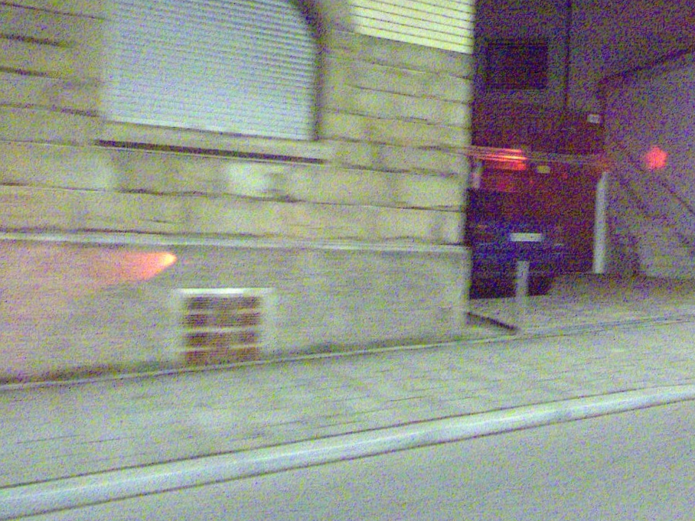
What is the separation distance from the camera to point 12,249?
18.6ft

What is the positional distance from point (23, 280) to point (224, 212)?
1480 millimetres

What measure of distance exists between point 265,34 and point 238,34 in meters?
0.22

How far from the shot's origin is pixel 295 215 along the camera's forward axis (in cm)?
648

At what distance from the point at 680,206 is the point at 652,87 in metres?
2.70

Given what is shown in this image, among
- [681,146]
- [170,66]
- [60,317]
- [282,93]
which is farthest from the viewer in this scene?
[681,146]

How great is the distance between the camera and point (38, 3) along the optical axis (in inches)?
221

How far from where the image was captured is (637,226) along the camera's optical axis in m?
14.3

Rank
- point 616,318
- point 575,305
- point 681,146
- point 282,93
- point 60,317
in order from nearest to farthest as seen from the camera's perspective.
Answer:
point 60,317 < point 282,93 < point 616,318 < point 575,305 < point 681,146

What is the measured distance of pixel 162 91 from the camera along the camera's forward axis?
6.22 m

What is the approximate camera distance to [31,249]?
5.68 metres

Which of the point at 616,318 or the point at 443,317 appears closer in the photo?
the point at 443,317

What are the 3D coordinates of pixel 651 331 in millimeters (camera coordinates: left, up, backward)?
(-3074, -701, -7354)

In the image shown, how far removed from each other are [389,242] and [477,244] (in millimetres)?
2804

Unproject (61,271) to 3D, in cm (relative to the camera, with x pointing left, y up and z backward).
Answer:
(203, -6, -579)

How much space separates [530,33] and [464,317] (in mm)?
13537

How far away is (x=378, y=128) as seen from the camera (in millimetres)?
6728

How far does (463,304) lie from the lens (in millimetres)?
8574

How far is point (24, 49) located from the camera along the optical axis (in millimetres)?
5572

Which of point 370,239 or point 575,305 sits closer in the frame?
point 370,239

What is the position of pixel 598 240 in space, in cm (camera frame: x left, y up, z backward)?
(-515, 37, -1494)

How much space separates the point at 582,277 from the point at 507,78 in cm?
931

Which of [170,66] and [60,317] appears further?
[170,66]
